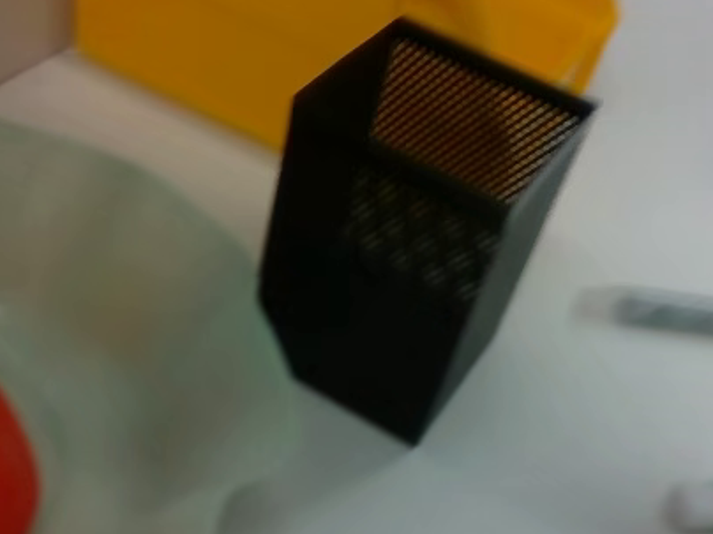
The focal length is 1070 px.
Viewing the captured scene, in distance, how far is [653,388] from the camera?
40.9 cm

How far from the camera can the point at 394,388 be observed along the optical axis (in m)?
0.361

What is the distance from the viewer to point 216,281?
1.131 ft

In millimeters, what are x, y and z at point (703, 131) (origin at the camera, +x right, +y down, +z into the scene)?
(171, -67, 554)

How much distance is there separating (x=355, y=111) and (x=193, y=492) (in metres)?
0.133

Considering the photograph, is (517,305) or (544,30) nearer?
(517,305)

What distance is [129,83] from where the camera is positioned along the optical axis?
488 mm

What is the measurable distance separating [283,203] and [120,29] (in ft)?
0.610

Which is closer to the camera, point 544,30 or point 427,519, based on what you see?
point 427,519

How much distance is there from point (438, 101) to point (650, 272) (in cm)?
14.9

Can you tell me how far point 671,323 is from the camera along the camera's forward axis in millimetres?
439

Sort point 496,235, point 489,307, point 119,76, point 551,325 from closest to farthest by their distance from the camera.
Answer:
point 496,235 < point 489,307 < point 551,325 < point 119,76

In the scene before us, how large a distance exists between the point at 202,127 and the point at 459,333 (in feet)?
0.622

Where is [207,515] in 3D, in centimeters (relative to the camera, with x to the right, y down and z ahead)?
(-3.8, 6.4, 27.1)

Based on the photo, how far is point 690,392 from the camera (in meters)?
0.412

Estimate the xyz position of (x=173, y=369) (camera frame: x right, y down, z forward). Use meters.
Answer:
(-0.059, 0.033, 0.345)

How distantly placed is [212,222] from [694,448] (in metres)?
0.188

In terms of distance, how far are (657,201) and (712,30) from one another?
0.185 m

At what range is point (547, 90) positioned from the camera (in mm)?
340

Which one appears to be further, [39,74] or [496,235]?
[39,74]

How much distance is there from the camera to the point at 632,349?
0.423m

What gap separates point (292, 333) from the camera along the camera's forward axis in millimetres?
373

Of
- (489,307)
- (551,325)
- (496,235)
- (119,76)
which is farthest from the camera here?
(119,76)
